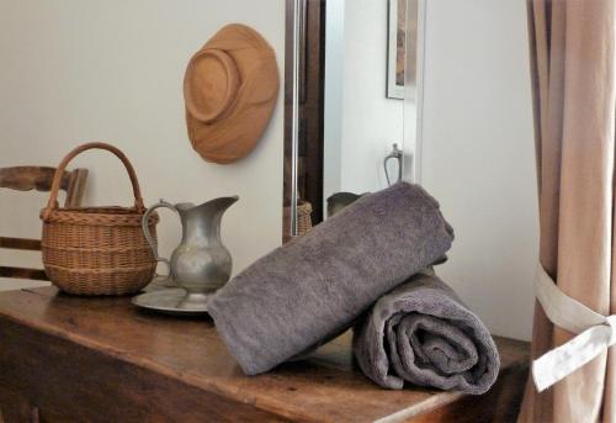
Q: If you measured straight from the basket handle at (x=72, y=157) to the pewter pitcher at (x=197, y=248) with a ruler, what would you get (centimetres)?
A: 46.9 centimetres
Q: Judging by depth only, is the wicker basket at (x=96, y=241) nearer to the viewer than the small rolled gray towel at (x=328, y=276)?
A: nope
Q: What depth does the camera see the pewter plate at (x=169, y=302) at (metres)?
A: 2.489 metres
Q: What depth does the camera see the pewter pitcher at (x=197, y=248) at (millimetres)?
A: 2474 millimetres
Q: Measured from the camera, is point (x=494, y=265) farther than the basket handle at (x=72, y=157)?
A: nope
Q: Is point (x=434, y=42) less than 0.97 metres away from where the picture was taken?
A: nope
